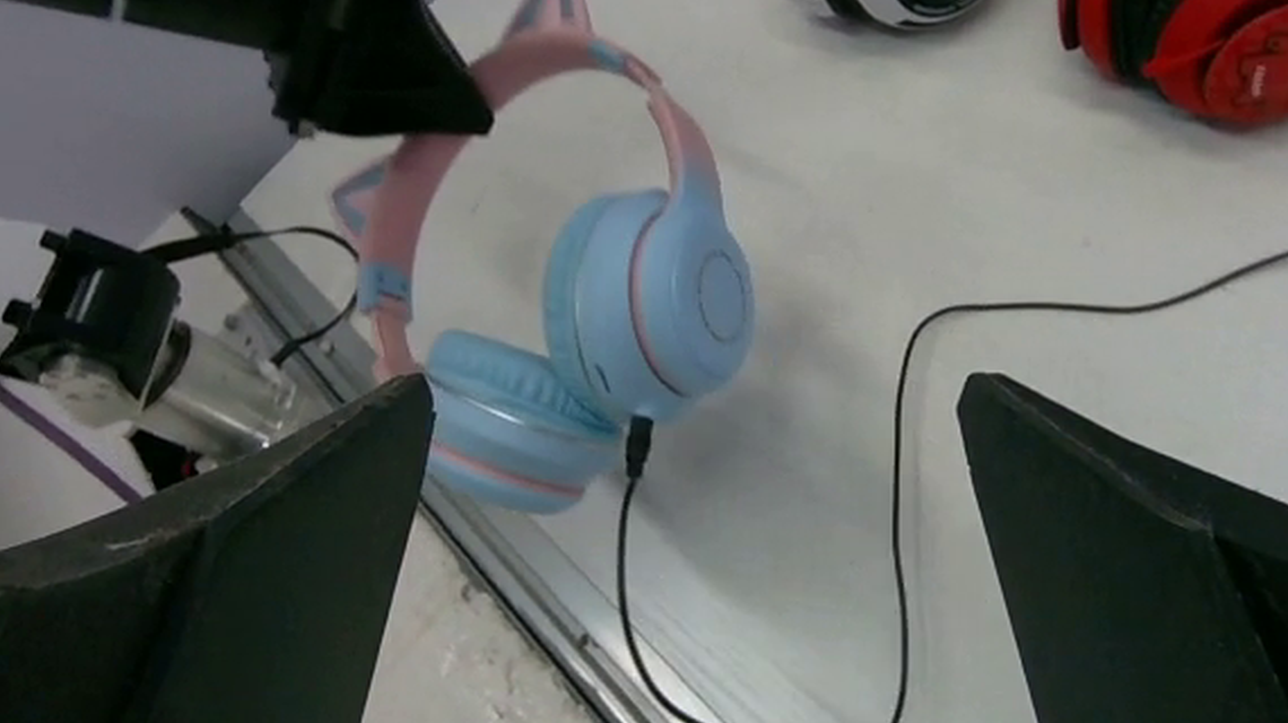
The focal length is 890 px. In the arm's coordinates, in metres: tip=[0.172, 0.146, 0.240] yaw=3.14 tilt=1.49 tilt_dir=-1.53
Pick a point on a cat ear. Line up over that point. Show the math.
Cat ear: pixel (552, 3)
Where the gripper would land: (986, 667)
Gap right in the picture: about -0.114 m
Gap up in the picture: about 0.264 m
Picture right, in the arm's axes = (cos(yaw), sin(yaw)) = (cos(3.14), sin(3.14)) = (-1.000, 0.002)
Picture up, in the arm's axes = (-sin(yaw), cos(yaw)) = (-0.002, -1.000)
Move = gap right * picture right + gap up * picture up = -0.114 * (-1.000, 0.002) + 0.264 * (-0.002, -1.000) = (0.113, -0.264) m
Goal = tip + move = (0.172, 0.146) + (0.113, -0.264) = (0.285, -0.118) m
Length of the move = sqrt(0.113^2 + (-0.264)^2) = 0.287 m
Lined up before the move (within 0.02 m)? 0.287 >= 0.02, so no
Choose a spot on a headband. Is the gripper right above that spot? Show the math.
Headband: pixel (383, 204)
Where the gripper would land: (986, 667)
Gap right in the picture: about -0.217 m
Gap up in the picture: about 0.198 m
Picture right, in the arm's axes = (cos(yaw), sin(yaw)) = (cos(3.14), sin(3.14)) = (-1.000, 0.002)
Picture up, in the arm's axes = (-sin(yaw), cos(yaw)) = (-0.002, -1.000)
Move = gap right * picture right + gap up * picture up = -0.217 * (-1.000, 0.002) + 0.198 * (-0.002, -1.000) = (0.217, -0.198) m
Goal = tip + move = (0.172, 0.146) + (0.217, -0.198) = (0.389, -0.052) m
Length of the move = sqrt(0.217^2 + (-0.198)^2) = 0.294 m
Lined up (within 0.02 m)? 0.294 >= 0.02, so no
